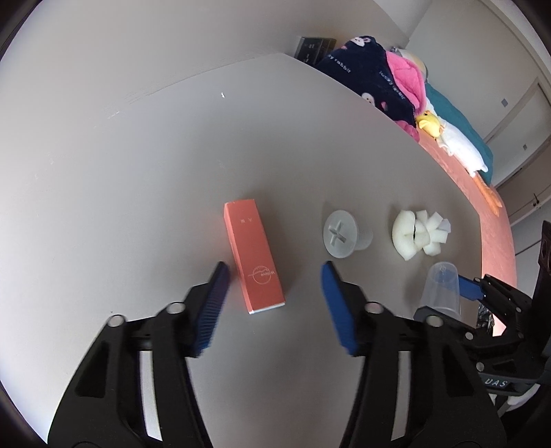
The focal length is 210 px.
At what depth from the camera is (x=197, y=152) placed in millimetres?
158

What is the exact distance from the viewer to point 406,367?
0.120 meters

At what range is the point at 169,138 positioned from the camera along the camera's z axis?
0.157 meters

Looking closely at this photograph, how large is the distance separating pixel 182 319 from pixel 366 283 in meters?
0.130

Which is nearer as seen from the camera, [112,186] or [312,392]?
[312,392]

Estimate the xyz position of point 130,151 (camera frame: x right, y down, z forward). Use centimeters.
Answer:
(-12.3, -5.7, 14.1)

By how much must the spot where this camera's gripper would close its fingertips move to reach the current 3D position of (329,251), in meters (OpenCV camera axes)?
(0.037, -0.012, 0.016)

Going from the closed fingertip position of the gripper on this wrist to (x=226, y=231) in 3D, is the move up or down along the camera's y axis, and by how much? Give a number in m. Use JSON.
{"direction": "up", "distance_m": 0.027}

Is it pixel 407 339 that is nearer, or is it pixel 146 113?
pixel 407 339

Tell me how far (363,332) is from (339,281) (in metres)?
0.032

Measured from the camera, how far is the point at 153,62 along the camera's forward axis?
0.476 ft

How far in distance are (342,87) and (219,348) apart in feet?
1.248

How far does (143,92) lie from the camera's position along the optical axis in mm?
165

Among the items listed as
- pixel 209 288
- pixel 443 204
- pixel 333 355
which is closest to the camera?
pixel 209 288

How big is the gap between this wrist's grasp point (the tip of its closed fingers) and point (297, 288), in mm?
17

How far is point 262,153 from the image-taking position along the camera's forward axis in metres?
0.175

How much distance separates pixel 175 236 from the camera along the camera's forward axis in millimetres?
125

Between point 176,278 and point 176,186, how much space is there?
6.6 centimetres

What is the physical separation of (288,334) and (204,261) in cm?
6.9

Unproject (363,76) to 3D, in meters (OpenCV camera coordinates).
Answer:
(0.192, -0.315, 0.362)

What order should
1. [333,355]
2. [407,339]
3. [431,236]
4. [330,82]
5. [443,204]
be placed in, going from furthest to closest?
[330,82] → [443,204] → [431,236] → [333,355] → [407,339]

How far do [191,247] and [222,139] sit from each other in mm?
99

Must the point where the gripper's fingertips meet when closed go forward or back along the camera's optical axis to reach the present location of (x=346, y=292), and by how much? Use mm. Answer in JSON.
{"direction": "back", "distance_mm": 43}

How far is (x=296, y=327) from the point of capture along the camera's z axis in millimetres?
119

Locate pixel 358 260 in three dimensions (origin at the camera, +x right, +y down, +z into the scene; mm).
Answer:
(63, 31, 153)

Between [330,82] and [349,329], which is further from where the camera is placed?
[330,82]

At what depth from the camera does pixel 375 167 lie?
21.1 centimetres
